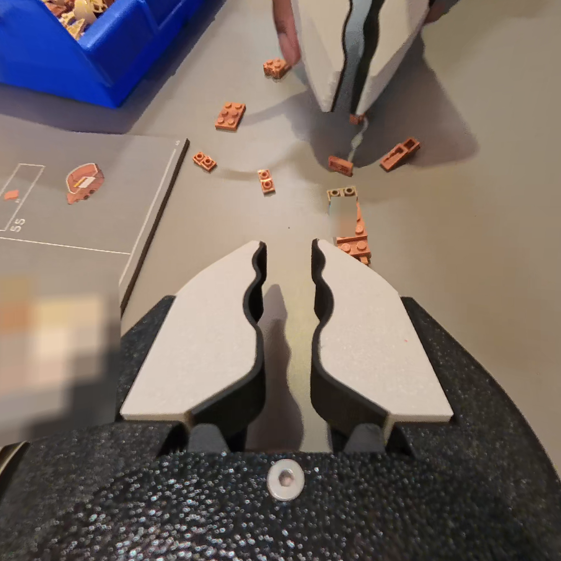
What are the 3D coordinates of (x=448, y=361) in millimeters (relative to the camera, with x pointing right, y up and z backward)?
(40, -19, -73)

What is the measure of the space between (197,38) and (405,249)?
0.26m

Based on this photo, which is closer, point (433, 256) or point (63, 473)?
point (63, 473)

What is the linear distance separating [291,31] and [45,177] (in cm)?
19.2

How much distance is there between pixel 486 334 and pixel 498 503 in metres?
0.12

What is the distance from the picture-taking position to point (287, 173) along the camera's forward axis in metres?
0.20

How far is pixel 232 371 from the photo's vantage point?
0.07 meters

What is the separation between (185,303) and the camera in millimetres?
92

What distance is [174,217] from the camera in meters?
0.20

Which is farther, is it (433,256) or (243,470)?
(433,256)

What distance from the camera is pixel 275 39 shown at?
0.25 meters

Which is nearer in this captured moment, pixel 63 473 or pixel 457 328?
pixel 63 473

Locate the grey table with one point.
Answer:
(499, 220)

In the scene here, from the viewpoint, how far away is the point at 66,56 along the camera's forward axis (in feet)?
0.65

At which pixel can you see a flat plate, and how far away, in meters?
[230,116], 0.221 meters

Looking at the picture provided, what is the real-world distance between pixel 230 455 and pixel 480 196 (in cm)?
19.2

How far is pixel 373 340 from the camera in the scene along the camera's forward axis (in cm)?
7.9

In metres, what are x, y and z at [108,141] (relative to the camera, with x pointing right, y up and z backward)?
(-0.126, 0.103, -0.227)

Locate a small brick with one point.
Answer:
(276, 67)

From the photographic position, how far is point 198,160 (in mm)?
209

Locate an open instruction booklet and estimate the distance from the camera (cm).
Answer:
(62, 220), 20.4 cm
